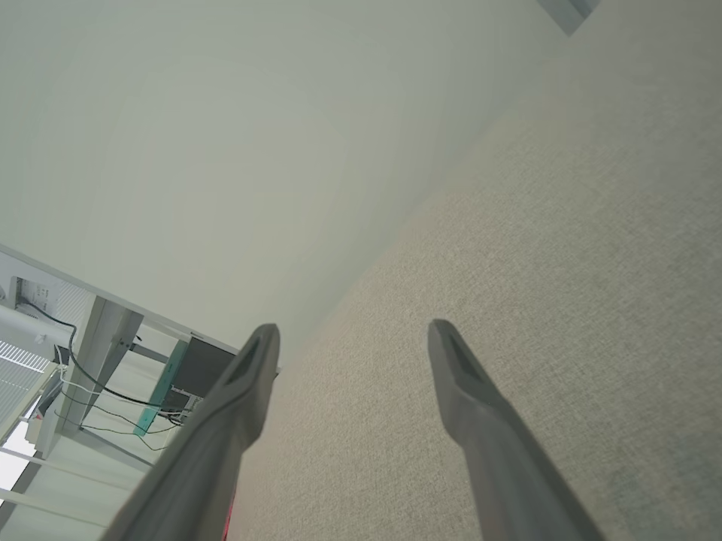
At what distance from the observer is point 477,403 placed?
2.92 inches

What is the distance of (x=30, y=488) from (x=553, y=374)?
99.48 inches

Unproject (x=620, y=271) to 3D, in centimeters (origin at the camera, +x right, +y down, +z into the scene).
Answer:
(11.9, 0.1, 17.3)

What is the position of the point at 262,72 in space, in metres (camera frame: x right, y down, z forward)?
(-0.160, -0.318, 0.617)

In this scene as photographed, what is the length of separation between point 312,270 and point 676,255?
713mm

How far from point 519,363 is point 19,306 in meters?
1.336

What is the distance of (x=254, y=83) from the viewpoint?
2.053 ft

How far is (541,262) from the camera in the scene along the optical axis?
216 mm

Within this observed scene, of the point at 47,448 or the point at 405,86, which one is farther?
the point at 47,448

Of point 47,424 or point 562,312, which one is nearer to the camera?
point 562,312

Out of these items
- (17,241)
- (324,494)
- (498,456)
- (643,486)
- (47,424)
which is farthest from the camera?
(47,424)

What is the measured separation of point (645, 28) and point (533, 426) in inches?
10.56

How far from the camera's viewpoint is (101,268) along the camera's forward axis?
820 mm

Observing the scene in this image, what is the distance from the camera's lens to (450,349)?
91 millimetres

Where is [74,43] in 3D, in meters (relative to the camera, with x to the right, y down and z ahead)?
(-0.446, -0.353, 0.576)

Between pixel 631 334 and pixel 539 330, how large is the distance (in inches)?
1.69

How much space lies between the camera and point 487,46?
1.964ft

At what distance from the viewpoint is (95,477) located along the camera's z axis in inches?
73.69

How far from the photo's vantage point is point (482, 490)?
0.219 ft

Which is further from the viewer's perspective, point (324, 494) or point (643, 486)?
point (324, 494)

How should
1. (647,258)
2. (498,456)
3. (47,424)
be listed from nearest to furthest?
(498,456)
(647,258)
(47,424)

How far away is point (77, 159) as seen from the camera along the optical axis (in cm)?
68.0

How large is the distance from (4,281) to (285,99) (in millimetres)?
944
